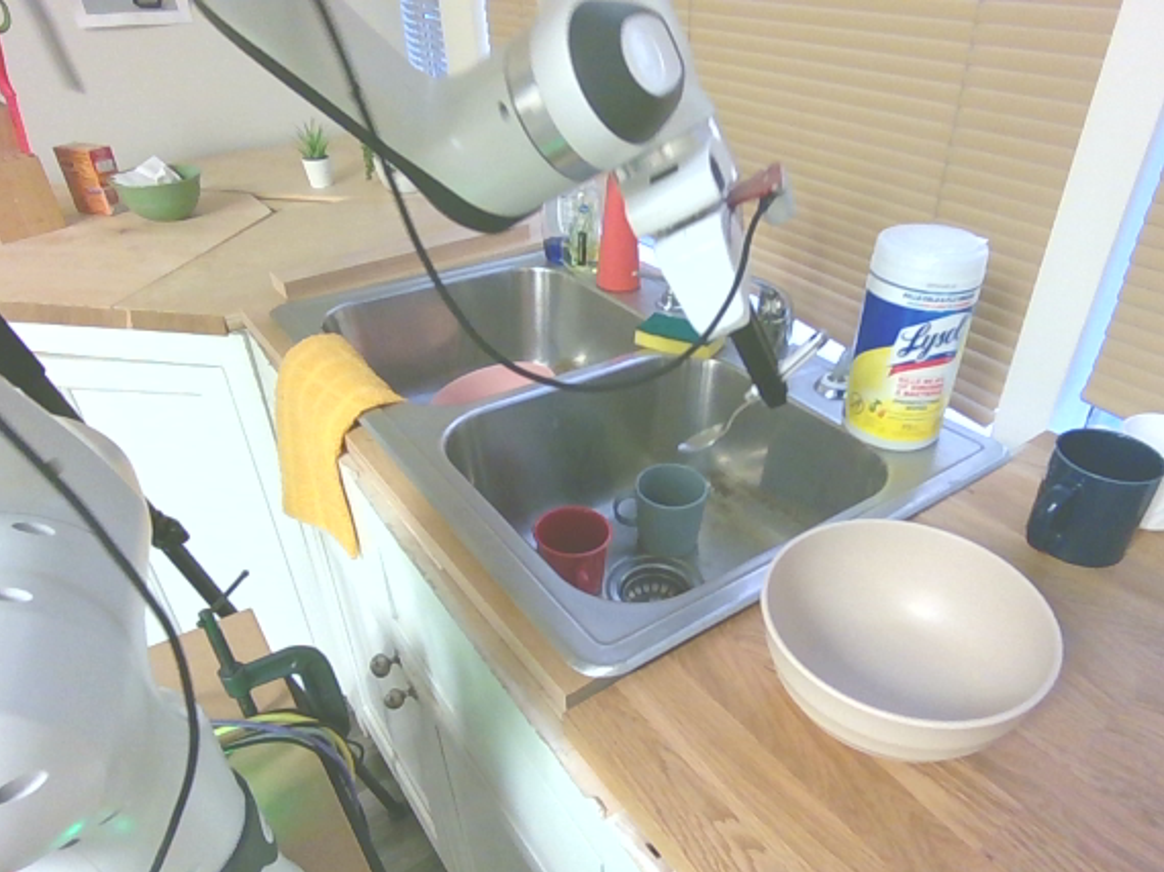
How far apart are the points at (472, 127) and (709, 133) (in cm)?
16.7
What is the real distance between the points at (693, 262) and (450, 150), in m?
0.169
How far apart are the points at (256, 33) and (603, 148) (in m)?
0.190
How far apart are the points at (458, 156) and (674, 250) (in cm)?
14.9
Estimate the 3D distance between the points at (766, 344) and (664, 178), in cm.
16.1
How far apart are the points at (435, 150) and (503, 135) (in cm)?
4.5
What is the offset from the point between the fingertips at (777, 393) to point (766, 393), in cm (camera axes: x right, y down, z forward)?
-1.0, 0.1, -0.9
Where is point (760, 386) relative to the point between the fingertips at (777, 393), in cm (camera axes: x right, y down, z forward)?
-1.6, -0.4, -1.2
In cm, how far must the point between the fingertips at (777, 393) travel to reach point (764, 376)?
2.6
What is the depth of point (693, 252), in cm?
53.1
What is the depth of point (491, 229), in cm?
55.2
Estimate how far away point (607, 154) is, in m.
0.485
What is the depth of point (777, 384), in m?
0.659
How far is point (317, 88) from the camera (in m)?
0.432
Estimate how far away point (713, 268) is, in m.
0.532
